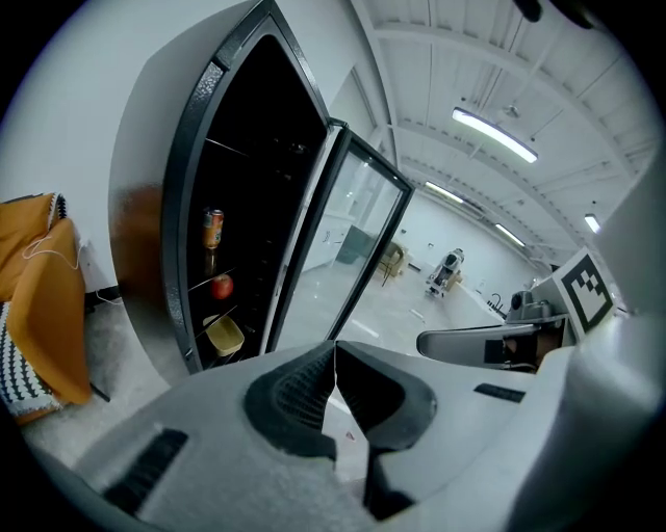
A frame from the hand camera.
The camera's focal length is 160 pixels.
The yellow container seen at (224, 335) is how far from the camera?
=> 0.497 m, roughly.
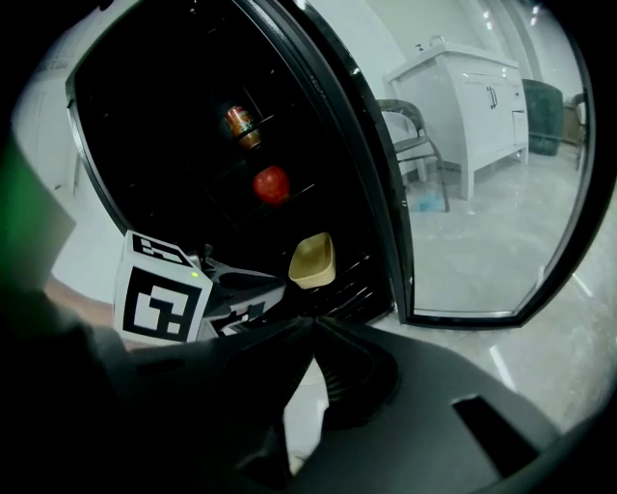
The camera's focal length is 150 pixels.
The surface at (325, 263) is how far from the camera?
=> 0.350 m, roughly.
